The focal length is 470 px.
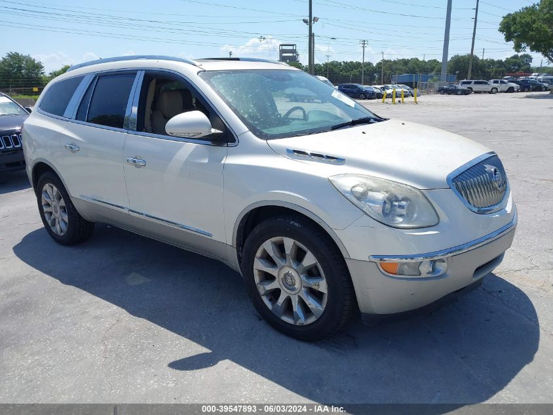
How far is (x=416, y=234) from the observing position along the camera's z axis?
2531mm

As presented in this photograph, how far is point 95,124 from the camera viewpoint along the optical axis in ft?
13.9

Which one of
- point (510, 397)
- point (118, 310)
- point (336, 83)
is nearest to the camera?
point (510, 397)

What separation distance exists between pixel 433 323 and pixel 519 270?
50.4 inches

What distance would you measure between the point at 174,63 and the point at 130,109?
57 centimetres

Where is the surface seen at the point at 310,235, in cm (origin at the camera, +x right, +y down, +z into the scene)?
(20, 17, 276)

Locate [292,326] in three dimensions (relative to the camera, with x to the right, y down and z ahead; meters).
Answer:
(0.10, 0.78, 3.06)

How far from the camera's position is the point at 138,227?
4.03 metres

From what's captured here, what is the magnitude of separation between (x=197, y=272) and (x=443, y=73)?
64407 millimetres

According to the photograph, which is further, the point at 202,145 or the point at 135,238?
the point at 135,238

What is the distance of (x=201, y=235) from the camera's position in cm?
345

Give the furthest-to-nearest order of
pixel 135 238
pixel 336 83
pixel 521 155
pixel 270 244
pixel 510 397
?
1. pixel 336 83
2. pixel 521 155
3. pixel 135 238
4. pixel 270 244
5. pixel 510 397

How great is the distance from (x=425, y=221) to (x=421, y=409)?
99cm

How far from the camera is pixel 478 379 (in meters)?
2.64

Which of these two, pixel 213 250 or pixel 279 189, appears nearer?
pixel 279 189

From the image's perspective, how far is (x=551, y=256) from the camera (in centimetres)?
426

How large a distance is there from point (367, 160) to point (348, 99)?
170 centimetres

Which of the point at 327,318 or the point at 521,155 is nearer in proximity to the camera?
the point at 327,318

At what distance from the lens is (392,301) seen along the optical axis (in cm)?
265

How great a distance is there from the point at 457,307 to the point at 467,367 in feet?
2.45

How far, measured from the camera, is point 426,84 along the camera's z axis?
65923 millimetres

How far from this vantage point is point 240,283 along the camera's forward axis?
4.02 m

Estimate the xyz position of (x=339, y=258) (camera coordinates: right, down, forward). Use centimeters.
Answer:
(37, 30, 272)
